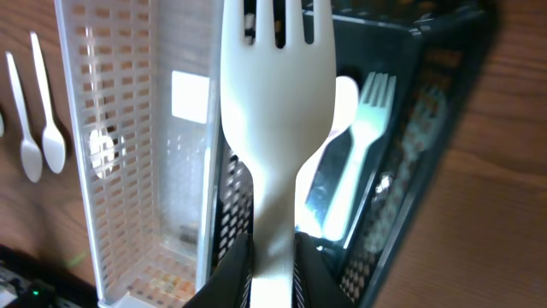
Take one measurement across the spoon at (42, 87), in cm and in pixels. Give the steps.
Actual size ≈ 17.8 cm
Endpoints: (31, 32), (59, 172)
Size in pixels = √((59 - 31)² + (172 - 32)²) = 143 px
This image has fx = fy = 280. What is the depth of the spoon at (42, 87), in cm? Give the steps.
Distance from the camera = focal length × actual size / size in pixels = 280 × 17.8 / 143 = 34.9 cm
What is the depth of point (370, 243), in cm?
20.7
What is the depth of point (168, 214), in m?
0.343
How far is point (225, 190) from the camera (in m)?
0.204
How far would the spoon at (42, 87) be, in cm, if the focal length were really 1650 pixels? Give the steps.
Distance from the camera = focal length × actual size / size in pixels = 1650 × 17.8 / 143 = 205.4 cm
